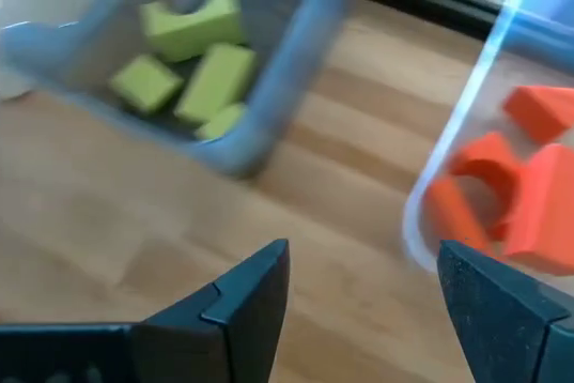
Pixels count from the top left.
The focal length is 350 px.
Is the orange-red block @ (555, 219) located right or left of the gripper in the camera view?
Right.
To reach the orange-red block @ (555, 219), which way would the light green block @ (182, 33) need to slide across the image, right or left?
Right.
Looking at the frame, which way is the light green block @ (182, 33) from the orange-red block @ (555, 219), up or down?
Up.
fingertips past the light green block @ (182, 33) after moving the gripper 8 cm forward? (Y/N)
N.
